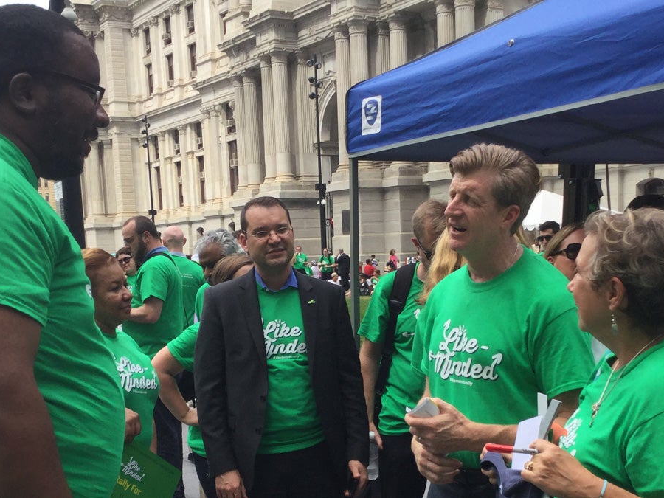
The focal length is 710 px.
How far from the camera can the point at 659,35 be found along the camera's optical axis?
3030mm

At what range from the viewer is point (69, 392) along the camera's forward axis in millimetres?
1773

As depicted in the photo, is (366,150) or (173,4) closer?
(366,150)

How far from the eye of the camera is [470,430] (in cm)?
258

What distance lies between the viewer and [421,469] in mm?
2926

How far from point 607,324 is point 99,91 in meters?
1.55

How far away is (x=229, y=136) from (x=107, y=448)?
175ft

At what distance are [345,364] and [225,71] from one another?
5321 cm

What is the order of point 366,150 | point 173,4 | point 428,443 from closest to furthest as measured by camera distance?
point 428,443, point 366,150, point 173,4

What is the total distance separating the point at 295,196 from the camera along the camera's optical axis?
143ft

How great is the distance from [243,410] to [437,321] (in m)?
1.15

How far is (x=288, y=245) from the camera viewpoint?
3808mm

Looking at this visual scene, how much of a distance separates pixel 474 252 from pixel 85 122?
1.60 m

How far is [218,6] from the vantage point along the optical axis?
56.1 metres

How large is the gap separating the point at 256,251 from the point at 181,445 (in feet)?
7.81

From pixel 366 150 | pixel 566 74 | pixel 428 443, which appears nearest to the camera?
pixel 428 443

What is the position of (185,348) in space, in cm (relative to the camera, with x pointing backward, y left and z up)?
(-437, 89, -61)

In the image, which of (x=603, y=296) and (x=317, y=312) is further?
(x=317, y=312)

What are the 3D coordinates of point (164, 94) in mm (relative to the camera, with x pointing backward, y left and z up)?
(-65145, 15235, 14016)

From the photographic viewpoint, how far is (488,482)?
9.55 feet

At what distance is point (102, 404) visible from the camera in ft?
6.15

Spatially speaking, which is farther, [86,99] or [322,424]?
[322,424]

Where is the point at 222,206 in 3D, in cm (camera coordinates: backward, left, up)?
(-5449, 834, 321)
